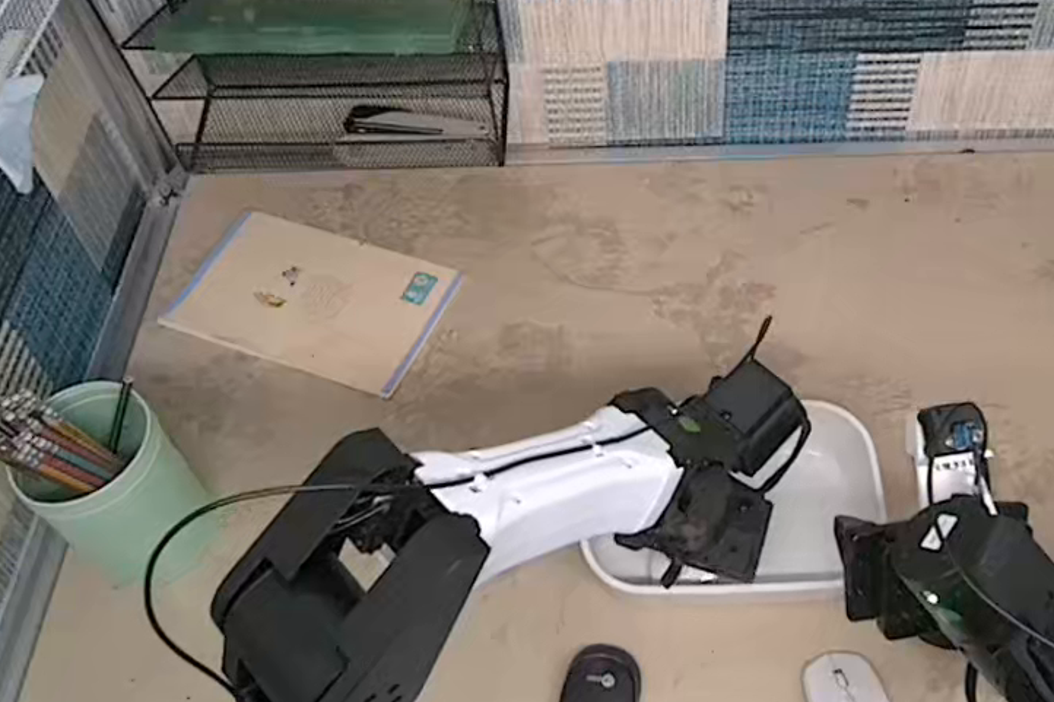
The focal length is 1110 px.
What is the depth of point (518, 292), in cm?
111.8
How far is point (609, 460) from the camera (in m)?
0.622
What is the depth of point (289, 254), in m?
1.144
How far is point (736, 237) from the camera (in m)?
1.164
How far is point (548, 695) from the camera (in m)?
0.853
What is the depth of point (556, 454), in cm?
60.0
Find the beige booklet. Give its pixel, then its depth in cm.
(316, 301), 110.2 cm
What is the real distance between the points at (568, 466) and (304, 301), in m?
0.589
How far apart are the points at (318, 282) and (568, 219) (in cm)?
26.3
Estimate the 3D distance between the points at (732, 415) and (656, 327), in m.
0.347
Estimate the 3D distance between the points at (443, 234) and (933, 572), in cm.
72.1
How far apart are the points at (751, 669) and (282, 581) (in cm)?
47.6
